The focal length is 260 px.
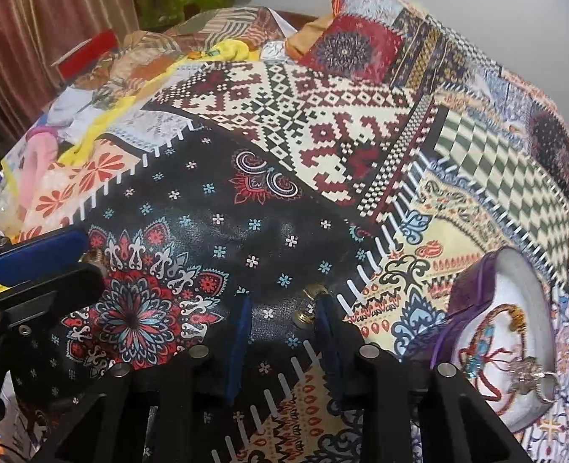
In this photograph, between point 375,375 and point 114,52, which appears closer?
point 375,375

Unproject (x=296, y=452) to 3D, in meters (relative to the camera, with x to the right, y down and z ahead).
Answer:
(0.006, 0.090, 0.079)

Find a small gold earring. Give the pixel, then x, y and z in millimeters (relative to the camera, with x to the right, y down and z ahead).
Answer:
(308, 308), at (12, 37, 122)

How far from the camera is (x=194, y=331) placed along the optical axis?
109 mm

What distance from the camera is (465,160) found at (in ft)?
0.544

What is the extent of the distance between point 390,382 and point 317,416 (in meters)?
0.046

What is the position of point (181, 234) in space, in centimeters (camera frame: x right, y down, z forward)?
(-5.0, 0.1, 12.1)

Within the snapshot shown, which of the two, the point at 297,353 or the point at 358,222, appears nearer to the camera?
the point at 297,353

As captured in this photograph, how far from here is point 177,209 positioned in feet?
0.413

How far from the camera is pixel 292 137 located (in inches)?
6.87

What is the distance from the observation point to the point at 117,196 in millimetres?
124

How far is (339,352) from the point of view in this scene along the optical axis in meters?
0.079

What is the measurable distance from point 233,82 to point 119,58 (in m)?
0.701

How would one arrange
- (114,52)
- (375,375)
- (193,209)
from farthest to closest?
(114,52), (193,209), (375,375)

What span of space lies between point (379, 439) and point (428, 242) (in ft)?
0.393

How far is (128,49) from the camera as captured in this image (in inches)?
22.48

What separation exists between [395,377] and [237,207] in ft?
0.348

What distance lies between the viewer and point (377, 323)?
11.0 centimetres

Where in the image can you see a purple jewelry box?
(499, 339)
